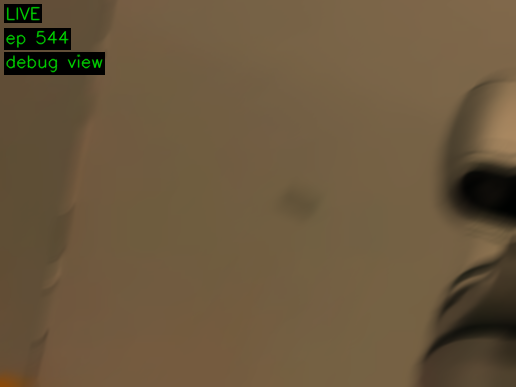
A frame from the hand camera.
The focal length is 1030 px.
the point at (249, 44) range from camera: 34.1 inches.
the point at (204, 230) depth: 34.5 inches.
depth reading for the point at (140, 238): 34.8 inches.
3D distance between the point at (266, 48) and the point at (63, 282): 10.5 inches.
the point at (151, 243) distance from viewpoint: 34.7 inches.
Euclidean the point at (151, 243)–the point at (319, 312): 6.1 inches.
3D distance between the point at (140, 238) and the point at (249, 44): 7.4 inches.
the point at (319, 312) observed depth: 34.0 inches.
